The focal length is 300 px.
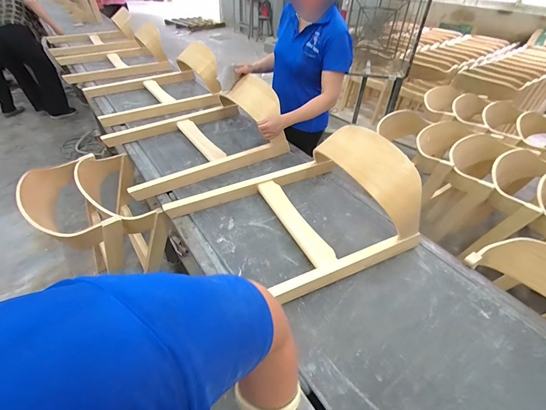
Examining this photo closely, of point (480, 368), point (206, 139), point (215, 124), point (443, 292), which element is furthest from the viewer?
point (215, 124)

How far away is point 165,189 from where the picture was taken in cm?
120.1

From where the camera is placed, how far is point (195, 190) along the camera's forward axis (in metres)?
1.230

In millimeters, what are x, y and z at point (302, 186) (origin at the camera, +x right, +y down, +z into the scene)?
(123, -77, 1227)

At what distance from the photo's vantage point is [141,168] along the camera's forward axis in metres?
1.361

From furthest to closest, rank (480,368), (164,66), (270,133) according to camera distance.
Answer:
(164,66) → (270,133) → (480,368)

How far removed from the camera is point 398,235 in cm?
94.6

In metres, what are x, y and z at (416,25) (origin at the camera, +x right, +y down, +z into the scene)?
(1.091, -1.369, 2.249)

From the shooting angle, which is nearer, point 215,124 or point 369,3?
point 215,124

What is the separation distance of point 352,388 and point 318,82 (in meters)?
1.153

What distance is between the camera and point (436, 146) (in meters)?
1.720

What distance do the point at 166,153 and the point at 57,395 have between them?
1501 millimetres

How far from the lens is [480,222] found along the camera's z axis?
1805 mm

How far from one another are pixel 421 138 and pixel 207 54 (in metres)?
1.383

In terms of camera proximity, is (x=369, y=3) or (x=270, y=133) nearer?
(x=270, y=133)

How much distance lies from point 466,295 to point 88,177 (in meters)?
1.656

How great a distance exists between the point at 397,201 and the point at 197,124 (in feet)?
3.936

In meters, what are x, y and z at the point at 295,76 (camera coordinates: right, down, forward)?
(0.102, -0.577, 1.321)

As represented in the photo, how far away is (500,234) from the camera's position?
127.4 centimetres

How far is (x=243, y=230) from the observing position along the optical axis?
1045mm

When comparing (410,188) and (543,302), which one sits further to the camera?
(543,302)

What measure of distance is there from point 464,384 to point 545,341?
0.936 ft

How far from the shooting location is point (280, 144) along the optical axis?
1412 millimetres
